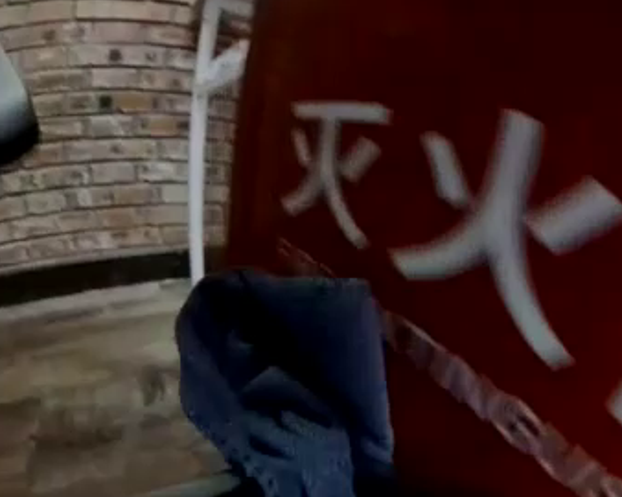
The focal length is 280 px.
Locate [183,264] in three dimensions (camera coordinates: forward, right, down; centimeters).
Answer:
(85.0, -40.4, 3.7)

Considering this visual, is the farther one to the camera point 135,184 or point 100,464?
point 135,184

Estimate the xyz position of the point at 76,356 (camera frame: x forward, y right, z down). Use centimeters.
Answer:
(47.6, -51.7, 20.0)

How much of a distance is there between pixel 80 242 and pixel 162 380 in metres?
0.50

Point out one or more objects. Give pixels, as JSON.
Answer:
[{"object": "blue cloth", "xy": [293, 405]}, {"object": "brick wall", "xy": [91, 74]}]

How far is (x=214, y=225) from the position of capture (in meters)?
0.88

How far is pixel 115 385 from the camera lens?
427mm

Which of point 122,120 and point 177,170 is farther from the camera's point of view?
point 177,170

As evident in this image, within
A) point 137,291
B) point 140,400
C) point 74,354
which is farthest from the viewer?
point 137,291

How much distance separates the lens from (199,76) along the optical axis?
1.926 feet

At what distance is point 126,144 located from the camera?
0.67m

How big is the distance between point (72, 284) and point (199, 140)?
0.55 meters

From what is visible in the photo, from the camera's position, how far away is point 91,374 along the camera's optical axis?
440 millimetres

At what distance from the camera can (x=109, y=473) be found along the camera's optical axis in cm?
27.0

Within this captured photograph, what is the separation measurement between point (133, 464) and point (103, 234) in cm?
63.2

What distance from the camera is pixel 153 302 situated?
0.71 meters

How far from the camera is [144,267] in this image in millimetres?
790

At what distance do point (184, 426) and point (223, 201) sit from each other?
25.81 inches
